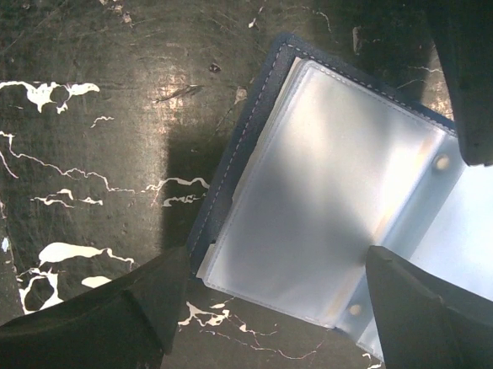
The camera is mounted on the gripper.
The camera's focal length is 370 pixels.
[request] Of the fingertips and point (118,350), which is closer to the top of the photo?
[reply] The fingertips are closer to the top edge than point (118,350).
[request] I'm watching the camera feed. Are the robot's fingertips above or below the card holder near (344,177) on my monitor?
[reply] The robot's fingertips appear below the card holder near (344,177) in the shot.
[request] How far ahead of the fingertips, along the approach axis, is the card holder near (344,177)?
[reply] Around 0.017 m forward.
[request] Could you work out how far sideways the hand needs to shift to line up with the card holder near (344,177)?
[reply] 0.032 m to the right, more or less.
